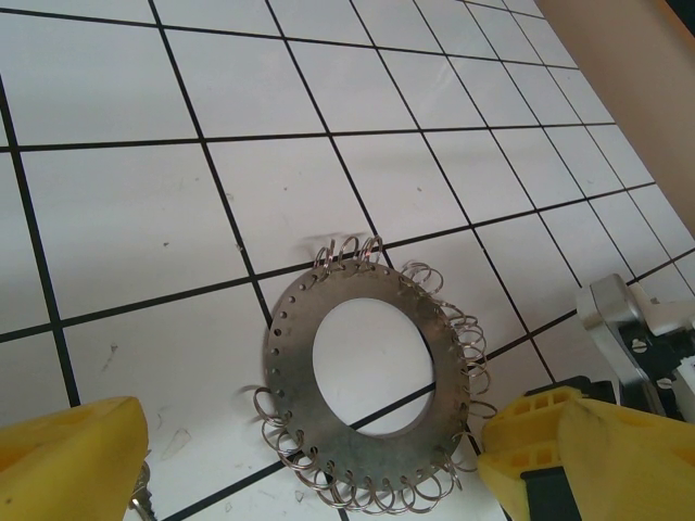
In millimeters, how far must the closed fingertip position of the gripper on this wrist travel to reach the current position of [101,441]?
49

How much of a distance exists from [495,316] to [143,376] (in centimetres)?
24.7

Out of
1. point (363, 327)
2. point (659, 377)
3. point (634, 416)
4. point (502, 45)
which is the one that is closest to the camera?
point (634, 416)

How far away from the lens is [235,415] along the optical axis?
0.22 m

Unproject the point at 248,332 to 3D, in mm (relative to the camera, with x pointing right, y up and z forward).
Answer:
(-54, -39, 238)

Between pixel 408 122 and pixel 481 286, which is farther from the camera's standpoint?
pixel 408 122

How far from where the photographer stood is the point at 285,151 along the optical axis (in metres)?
0.31

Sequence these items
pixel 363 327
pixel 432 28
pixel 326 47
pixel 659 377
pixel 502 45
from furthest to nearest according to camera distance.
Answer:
pixel 502 45 → pixel 432 28 → pixel 326 47 → pixel 363 327 → pixel 659 377

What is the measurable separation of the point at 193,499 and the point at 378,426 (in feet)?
0.34

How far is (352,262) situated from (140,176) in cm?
13.9

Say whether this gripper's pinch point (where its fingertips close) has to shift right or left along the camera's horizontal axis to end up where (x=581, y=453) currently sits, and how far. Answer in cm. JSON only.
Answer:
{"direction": "right", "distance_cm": 4.6}

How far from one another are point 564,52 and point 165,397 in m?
0.70

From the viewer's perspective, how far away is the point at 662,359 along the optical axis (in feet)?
0.59

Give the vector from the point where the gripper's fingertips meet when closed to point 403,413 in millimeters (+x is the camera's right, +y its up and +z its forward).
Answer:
(34, -57, 166)

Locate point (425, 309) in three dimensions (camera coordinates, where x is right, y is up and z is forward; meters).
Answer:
(0.055, -0.033, 0.299)

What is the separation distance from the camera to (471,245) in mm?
353

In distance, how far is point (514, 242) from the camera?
38.1cm

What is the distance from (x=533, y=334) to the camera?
13.45 inches

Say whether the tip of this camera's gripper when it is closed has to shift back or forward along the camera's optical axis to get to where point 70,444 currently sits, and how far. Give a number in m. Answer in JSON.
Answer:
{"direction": "back", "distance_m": 0.023}

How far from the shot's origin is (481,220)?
373mm

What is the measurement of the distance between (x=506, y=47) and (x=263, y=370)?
525mm

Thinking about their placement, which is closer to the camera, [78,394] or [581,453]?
[581,453]

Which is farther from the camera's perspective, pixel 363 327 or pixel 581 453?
pixel 363 327

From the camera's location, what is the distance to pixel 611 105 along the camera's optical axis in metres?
0.66

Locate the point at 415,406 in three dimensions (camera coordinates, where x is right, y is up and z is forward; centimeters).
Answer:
(4.3, -8.9, 26.5)

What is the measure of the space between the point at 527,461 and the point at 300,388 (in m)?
0.12

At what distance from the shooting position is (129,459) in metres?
0.09
